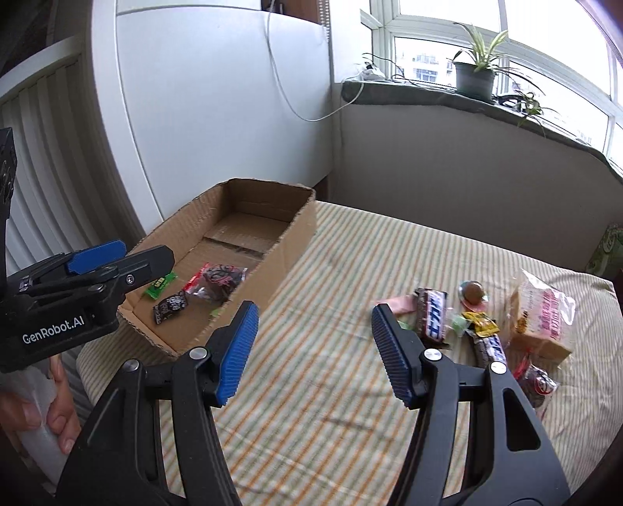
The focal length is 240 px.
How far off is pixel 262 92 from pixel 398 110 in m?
0.394

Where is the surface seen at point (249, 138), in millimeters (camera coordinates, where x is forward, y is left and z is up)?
(436, 127, 216)

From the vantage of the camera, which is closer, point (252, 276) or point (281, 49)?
point (252, 276)

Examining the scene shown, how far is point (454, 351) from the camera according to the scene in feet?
0.614

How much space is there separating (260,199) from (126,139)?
22.3 cm

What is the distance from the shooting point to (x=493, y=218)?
600mm

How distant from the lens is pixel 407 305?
9.18 inches

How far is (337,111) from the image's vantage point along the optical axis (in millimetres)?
676

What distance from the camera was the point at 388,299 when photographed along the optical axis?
23.6 cm

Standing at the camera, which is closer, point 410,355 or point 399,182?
point 410,355

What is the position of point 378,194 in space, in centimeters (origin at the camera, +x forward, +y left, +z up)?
(78.6, -22.3, 17.5)

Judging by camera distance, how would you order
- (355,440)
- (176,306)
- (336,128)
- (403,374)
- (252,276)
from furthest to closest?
(336,128), (176,306), (252,276), (355,440), (403,374)

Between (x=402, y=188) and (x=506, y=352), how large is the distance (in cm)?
64.0

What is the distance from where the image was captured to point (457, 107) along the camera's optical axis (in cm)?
48.6

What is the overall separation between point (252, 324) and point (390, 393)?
0.458ft

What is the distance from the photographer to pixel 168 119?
0.882ft

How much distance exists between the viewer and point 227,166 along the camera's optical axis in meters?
0.411

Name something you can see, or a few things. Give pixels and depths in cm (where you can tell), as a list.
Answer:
- little green packet (160, 283)
- bed (350, 389): 17.3 cm
- big pink-printed bag (541, 315)
